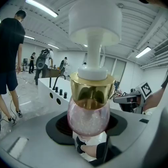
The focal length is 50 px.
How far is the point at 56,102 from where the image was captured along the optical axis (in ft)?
2.469

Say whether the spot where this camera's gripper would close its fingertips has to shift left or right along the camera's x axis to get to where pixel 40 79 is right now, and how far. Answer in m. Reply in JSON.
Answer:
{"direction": "left", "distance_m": 1.089}

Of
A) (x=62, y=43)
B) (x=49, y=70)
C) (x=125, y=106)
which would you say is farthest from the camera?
(x=62, y=43)

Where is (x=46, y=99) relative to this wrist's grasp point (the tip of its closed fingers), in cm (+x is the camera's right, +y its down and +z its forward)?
(-81.6, 29.2, 79.6)

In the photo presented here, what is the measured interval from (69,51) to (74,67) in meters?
1.925

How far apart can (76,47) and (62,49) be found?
6.373ft

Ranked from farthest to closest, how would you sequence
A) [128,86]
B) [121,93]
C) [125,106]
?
[128,86]
[121,93]
[125,106]

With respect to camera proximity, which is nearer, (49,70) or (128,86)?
(49,70)

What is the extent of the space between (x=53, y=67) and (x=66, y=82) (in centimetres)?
147.9

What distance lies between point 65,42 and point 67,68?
233.6 cm

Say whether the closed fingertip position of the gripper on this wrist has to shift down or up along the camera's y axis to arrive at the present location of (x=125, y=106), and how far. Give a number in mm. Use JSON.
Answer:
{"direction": "down", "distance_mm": 62}

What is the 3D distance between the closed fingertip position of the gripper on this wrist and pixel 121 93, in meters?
3.094

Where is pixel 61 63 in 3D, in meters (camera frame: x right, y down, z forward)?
(-1.908, -1.705, 3.834)

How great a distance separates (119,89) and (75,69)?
3.747 meters

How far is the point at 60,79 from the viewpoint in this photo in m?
1.533

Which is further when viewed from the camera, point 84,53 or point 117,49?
point 84,53

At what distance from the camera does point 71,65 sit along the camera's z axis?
4484 millimetres

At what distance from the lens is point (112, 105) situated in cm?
195.5

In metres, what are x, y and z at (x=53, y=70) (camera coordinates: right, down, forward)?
(-1.287, -0.554, 1.862)

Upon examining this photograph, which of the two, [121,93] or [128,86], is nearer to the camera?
[121,93]

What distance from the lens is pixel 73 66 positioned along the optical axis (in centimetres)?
443.1

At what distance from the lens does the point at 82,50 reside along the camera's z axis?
3.775 metres

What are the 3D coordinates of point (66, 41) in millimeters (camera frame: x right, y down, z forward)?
(-1385, -3262, 2965)

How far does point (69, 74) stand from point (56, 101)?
4.244 meters

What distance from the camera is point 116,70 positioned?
126.79 inches

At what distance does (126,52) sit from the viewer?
7.221 ft

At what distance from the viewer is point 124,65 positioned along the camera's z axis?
9.547 ft
